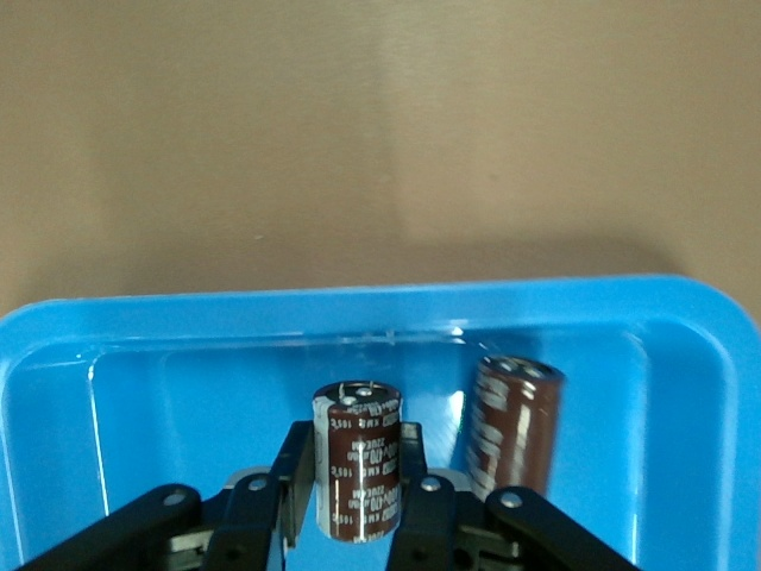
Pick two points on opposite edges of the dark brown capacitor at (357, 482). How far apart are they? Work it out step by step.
Real size ≈ 5.0 cm
Endpoints: (357, 381), (357, 541)
Size in pixels = 541 − 381 = 160 px
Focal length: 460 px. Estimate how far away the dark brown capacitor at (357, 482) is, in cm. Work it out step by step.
Distance from the camera = focal length × real size ÷ size in pixels = 460 × 5.0 ÷ 160 = 14.4 cm
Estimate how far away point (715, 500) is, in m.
0.154
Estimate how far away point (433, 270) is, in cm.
17.5
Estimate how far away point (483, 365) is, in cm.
15.9
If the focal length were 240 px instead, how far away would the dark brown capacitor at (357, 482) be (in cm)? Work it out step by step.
Distance from the camera = focal length × real size ÷ size in pixels = 240 × 5.0 ÷ 160 = 7.5 cm
